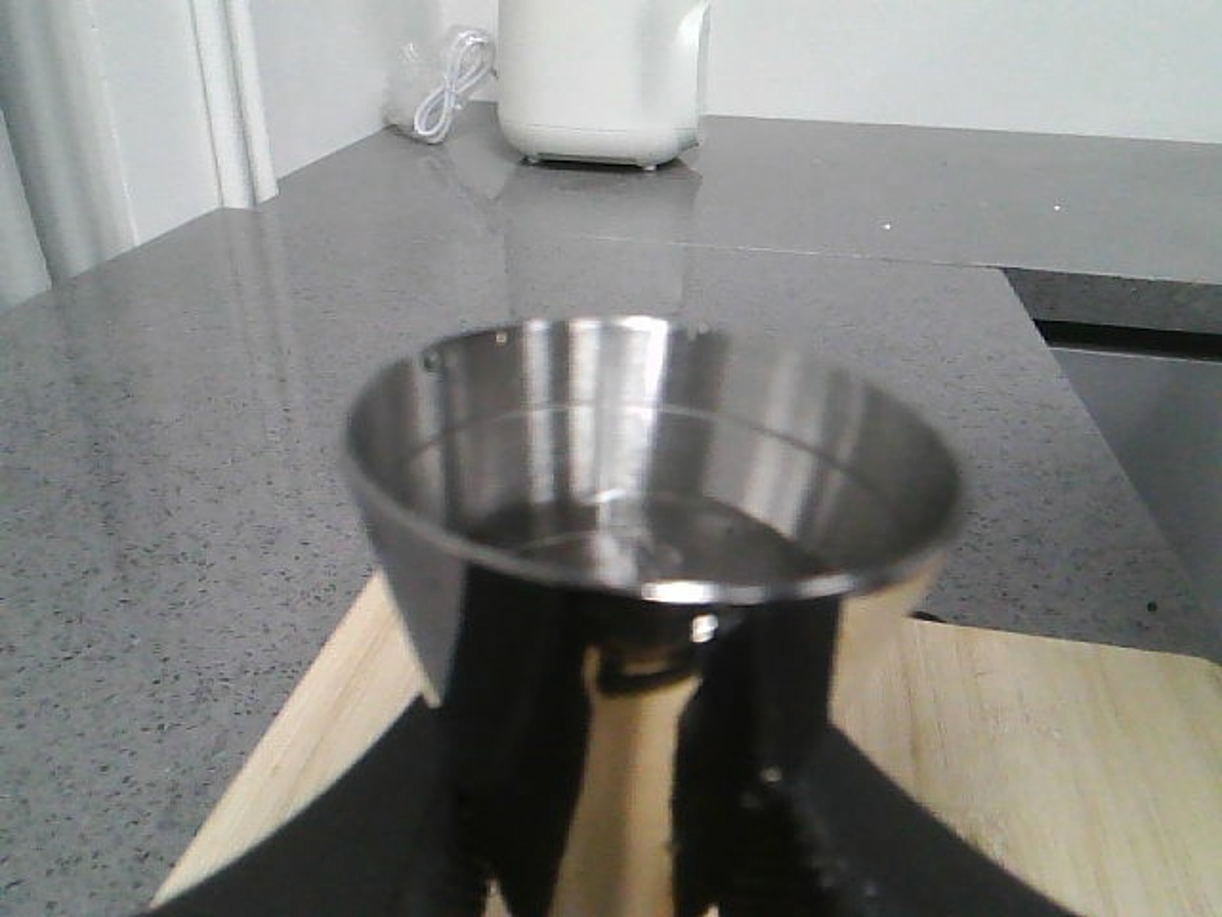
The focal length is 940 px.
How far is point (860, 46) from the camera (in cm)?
118.1
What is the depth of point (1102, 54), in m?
1.15
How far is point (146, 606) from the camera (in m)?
0.33
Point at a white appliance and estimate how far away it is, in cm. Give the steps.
Position in the image: (600, 77)
Endpoints: (499, 84), (703, 84)
Size in the image = 703 - 499 = 204 px
Actual size ~ 20.3 cm
Distance from the camera = focal length * actual size / size in the image = 940 * 20.3 / 204 = 93.5 cm
